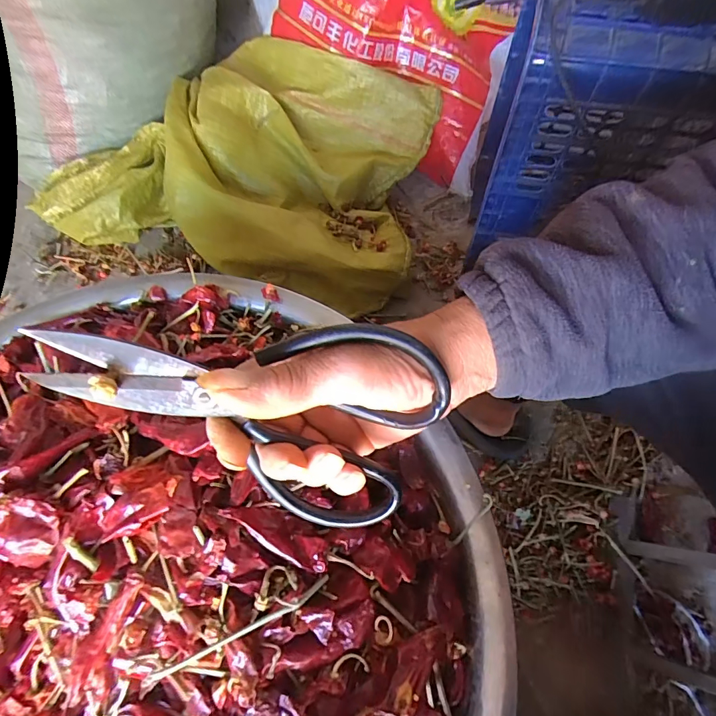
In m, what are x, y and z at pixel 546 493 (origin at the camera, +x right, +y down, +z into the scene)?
(0.302, 0.218, 0.663)

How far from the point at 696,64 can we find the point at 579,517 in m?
0.58

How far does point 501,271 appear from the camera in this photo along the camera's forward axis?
8.46 inches

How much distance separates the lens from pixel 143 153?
80.9 cm

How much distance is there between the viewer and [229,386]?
17.2cm

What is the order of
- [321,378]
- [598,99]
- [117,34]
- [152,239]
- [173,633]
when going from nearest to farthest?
[321,378]
[173,633]
[598,99]
[117,34]
[152,239]

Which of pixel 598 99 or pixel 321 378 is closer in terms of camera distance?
pixel 321 378

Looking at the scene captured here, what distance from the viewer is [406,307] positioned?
2.633 ft

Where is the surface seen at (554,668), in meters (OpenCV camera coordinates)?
(0.280, 0.443, 0.591)

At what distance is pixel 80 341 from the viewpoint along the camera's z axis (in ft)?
0.65

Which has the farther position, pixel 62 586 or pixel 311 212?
pixel 311 212

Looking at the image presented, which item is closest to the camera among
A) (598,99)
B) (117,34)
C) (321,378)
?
(321,378)

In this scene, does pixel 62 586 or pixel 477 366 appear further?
pixel 62 586

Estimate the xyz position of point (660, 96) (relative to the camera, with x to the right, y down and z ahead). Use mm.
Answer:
(291, -252, 398)

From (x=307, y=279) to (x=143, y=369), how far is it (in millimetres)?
548

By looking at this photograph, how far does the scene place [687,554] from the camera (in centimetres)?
55.9

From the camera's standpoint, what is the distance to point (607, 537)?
628mm

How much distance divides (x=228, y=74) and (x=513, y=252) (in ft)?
2.51

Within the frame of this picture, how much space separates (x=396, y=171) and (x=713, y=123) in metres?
0.50

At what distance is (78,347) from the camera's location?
0.20m

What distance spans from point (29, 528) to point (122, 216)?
61.9 cm

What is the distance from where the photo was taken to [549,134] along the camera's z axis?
46.7 cm
